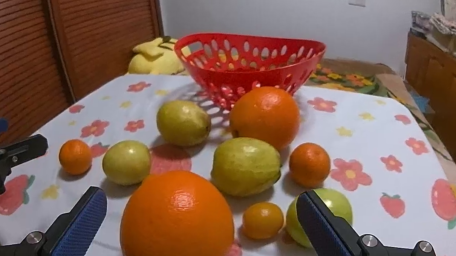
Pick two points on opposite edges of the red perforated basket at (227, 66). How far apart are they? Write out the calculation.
Physical span ~ 17.3 cm
Opposite edges: (185, 68), (308, 78)
Apparent span = sqrt((308 - 185)**2 + (78 - 68)**2) = 123 px
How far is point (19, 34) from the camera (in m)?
0.599
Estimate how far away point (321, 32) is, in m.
1.835
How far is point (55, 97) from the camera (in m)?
0.813
